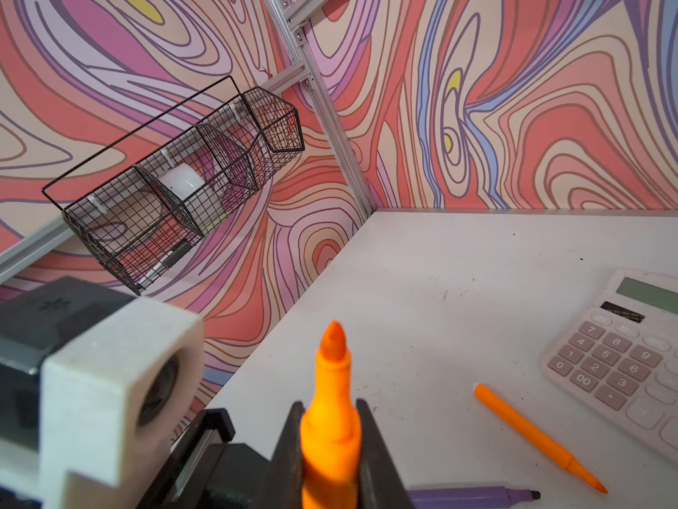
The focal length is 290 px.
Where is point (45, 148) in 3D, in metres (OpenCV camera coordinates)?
(-0.438, -0.148, 0.401)

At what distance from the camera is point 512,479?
27.9 cm

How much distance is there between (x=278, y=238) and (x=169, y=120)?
0.30m

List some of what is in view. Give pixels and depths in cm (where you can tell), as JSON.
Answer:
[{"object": "purple pen", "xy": [472, 496]}, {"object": "orange pen", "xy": [538, 436], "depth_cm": 28.5}]

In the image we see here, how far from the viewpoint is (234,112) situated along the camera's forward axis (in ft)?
1.78

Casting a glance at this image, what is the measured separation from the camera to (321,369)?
72mm

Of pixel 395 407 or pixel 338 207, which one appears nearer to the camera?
pixel 395 407

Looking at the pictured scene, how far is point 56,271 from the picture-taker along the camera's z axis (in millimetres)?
427

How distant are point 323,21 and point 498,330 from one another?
2.061ft

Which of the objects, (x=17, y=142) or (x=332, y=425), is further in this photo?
(x=17, y=142)

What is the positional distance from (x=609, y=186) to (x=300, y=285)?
608 millimetres

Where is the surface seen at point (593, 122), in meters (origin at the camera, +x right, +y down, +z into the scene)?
(0.363, -0.177, 0.426)

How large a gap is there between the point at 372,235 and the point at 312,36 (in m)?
0.44

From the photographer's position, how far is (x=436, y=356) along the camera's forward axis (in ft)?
1.32

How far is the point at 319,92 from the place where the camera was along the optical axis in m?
0.67

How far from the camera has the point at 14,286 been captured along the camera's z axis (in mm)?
395

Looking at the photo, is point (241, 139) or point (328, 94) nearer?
point (241, 139)

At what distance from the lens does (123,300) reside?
7.6cm
